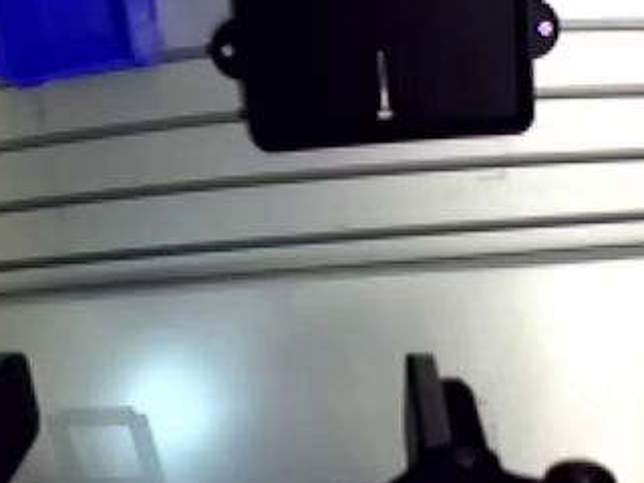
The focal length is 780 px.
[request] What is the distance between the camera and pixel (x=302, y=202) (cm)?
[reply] approx. 57.6 centimeters
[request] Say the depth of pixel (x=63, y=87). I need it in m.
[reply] approx. 0.549 meters
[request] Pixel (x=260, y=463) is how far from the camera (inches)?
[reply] approx. 25.7 inches
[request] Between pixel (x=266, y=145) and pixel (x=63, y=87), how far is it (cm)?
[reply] approx. 16.2 centimeters
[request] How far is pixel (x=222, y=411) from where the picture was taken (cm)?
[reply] approx. 63.4 centimeters
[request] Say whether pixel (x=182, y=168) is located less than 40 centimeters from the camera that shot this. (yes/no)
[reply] no
